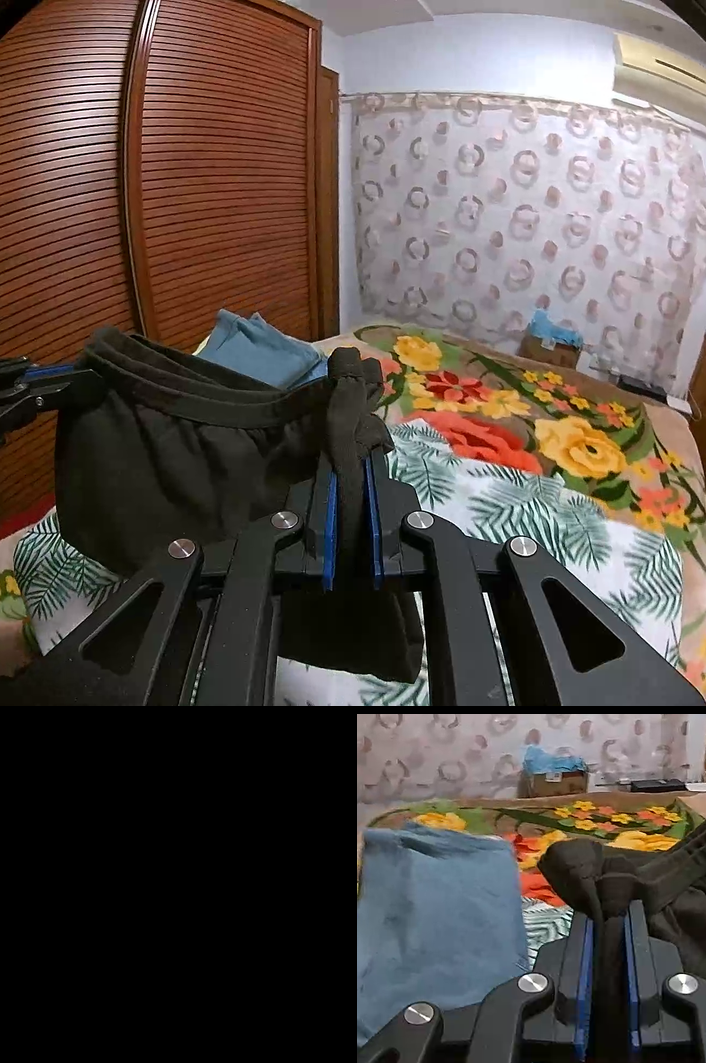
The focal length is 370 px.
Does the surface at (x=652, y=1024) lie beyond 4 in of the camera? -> No
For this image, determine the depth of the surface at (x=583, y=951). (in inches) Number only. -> 3.7
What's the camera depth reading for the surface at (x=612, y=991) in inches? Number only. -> 4.2
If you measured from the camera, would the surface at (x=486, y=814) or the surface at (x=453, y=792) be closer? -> surface at (x=486, y=814)
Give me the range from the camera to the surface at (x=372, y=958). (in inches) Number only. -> 8.7
